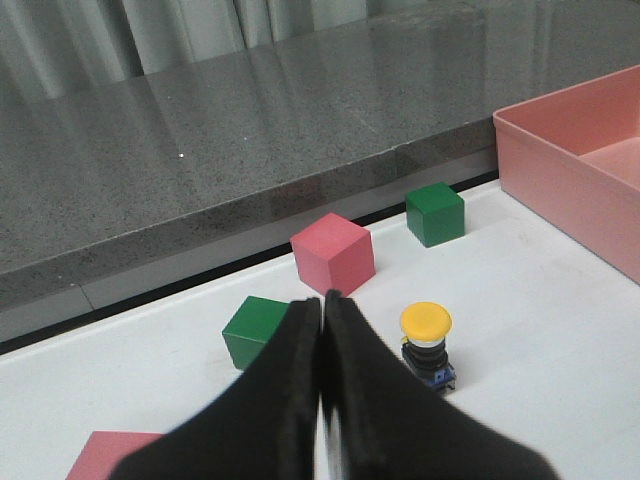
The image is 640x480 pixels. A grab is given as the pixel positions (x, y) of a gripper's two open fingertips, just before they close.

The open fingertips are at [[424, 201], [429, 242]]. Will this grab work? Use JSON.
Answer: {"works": false, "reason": "blocked"}

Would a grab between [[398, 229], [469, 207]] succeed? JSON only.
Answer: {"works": true}

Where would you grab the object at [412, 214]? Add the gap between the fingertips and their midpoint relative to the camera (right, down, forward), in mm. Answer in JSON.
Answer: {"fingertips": [[400, 228], [468, 209]], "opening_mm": 83, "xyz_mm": [131, 1, 564]}

